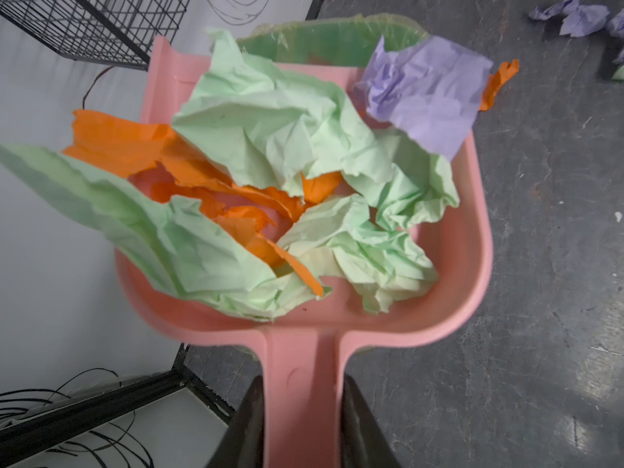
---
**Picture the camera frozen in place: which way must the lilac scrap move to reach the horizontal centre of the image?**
left

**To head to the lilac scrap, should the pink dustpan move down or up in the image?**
up

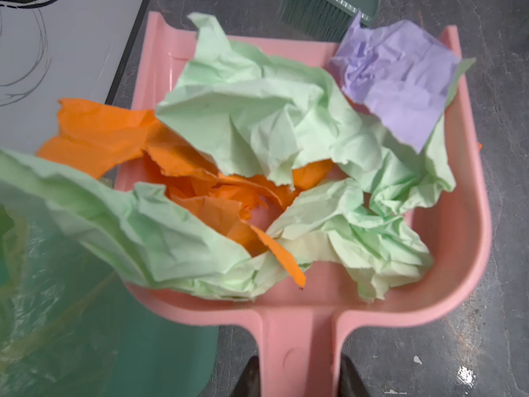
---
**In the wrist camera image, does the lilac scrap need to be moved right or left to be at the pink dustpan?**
left

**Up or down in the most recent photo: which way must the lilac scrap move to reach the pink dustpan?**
down

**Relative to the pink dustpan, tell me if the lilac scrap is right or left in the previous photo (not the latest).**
right

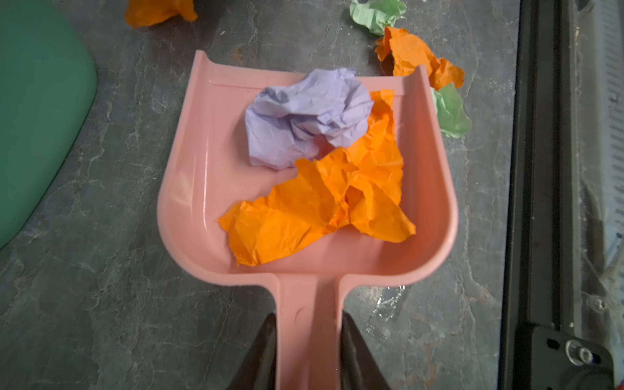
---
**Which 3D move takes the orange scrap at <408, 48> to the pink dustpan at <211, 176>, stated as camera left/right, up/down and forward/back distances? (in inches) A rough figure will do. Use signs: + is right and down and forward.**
-6, 5, -3

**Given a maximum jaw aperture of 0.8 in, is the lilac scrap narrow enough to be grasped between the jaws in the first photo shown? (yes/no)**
No.

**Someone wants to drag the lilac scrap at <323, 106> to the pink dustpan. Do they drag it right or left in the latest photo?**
left

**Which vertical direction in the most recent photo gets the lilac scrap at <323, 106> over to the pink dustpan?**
down

